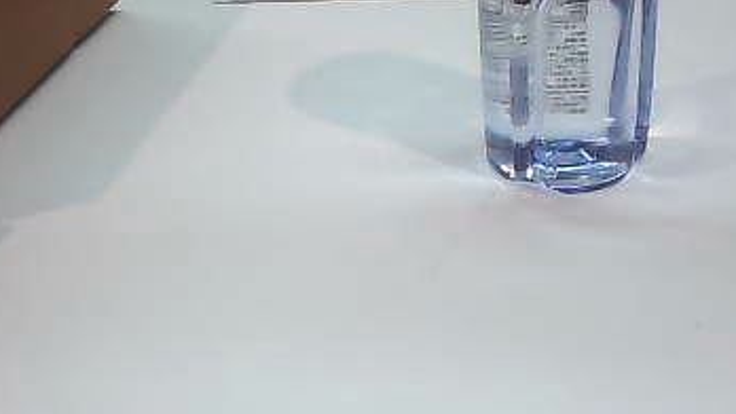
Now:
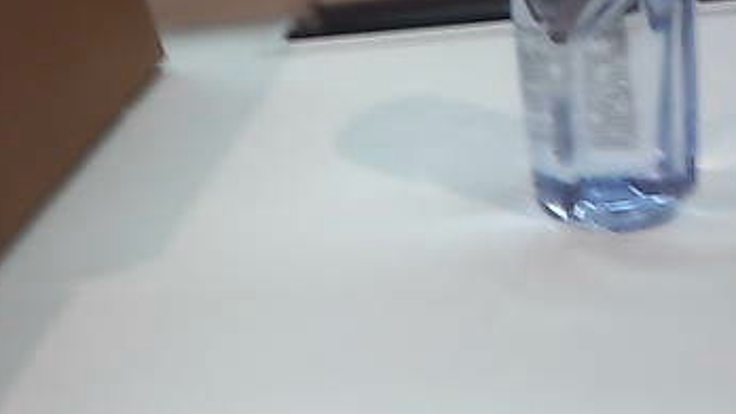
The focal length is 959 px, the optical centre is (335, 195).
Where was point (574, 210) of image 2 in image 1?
[525, 171]
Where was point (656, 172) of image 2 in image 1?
[607, 137]
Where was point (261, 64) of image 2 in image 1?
[217, 12]
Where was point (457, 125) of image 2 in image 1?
[413, 84]
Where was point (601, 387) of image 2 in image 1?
[540, 346]
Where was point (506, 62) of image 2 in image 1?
[467, 22]
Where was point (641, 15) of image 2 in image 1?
out of view
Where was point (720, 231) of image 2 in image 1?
[666, 200]
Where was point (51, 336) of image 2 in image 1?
out of view
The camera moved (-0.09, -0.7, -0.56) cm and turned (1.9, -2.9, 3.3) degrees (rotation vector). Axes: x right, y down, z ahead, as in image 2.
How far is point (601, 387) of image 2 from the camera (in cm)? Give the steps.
Same point in image 1: (540, 346)
Lens distortion: small
Without the rotation = (540, 346) rotated by (-1.9, 2.9, -3.3) degrees = (602, 367)
Disparity in y = 367 − 387 = -20 px
Pixels from centre = 367 − 195 = 172 px
Depth = (focal length × move down − pixels from centre × move ahead) / disparity = (959 × (-0.7) − 172 × (-0.56)) / (-20) = (-671.3 − (-96.32)) / (-20) = -574.98 / (-20) = 28.7 cm
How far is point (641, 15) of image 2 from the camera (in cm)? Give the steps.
Same point in image 1: out of view, so can't triangulate
Estimated depth ≈ 32.0 cm
